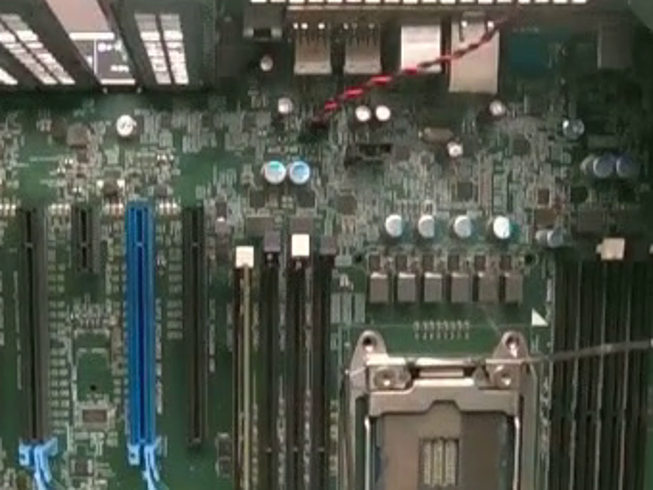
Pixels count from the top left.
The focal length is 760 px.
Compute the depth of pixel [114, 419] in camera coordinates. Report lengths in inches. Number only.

11.1

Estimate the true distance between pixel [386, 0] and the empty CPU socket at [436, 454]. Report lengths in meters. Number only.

0.168

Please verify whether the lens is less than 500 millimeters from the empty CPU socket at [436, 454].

yes

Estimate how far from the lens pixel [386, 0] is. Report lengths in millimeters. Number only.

257

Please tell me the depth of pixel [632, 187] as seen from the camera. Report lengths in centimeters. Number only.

31.3

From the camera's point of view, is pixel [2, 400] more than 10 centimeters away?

yes

